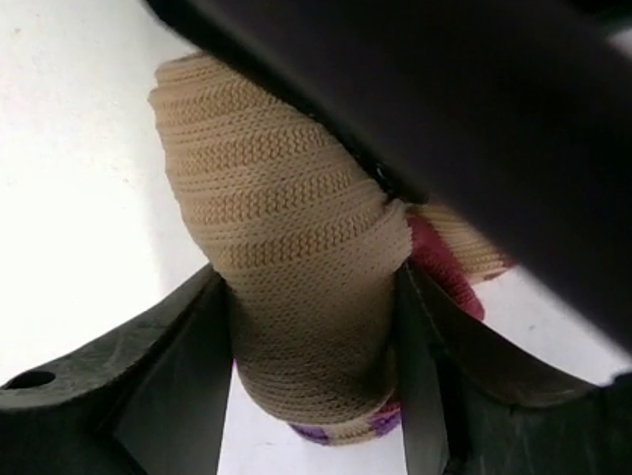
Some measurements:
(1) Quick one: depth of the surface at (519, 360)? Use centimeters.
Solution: 8.2 cm
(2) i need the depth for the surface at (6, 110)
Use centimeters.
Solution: 16.8 cm
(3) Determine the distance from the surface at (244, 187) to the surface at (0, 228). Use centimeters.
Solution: 11.4 cm
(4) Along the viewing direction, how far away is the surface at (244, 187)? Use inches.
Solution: 4.4 in
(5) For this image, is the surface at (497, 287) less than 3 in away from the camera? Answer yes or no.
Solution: no
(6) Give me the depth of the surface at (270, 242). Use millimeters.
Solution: 116 mm
